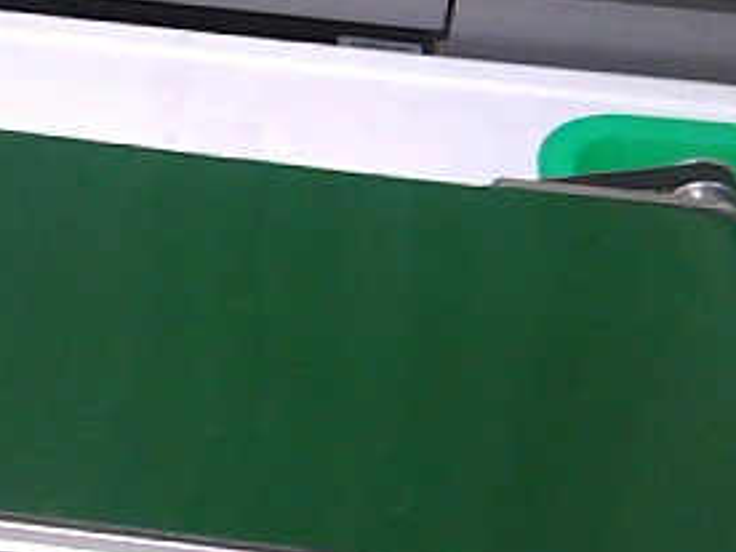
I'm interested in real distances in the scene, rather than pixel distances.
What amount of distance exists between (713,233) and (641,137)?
0.352 feet

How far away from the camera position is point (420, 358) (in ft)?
1.167

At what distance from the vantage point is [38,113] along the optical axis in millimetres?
536

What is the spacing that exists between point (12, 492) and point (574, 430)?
14.2 centimetres

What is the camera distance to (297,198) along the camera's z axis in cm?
40.1

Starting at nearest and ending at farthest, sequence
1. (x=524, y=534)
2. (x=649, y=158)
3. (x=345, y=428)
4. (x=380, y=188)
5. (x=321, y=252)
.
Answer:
(x=524, y=534), (x=345, y=428), (x=321, y=252), (x=380, y=188), (x=649, y=158)

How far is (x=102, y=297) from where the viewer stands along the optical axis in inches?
14.19

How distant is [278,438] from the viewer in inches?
12.96

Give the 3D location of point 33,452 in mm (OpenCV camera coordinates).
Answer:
(-82, 43, 316)

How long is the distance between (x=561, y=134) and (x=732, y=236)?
110 mm

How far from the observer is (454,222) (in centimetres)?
40.1

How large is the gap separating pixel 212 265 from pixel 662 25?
0.296 m

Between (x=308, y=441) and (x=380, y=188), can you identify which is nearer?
(x=308, y=441)

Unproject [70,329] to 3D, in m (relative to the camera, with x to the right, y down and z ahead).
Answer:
(-0.080, 0.014, 0.350)

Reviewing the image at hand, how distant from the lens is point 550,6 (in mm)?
587

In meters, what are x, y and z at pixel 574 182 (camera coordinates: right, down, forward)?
(0.066, -0.030, 0.426)

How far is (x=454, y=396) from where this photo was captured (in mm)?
347

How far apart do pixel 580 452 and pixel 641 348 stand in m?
0.045

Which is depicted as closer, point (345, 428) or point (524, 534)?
point (524, 534)

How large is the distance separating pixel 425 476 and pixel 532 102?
28.8 centimetres

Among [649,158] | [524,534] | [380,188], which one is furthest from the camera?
[649,158]

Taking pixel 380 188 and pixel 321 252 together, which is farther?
pixel 380 188

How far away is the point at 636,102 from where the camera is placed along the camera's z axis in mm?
585
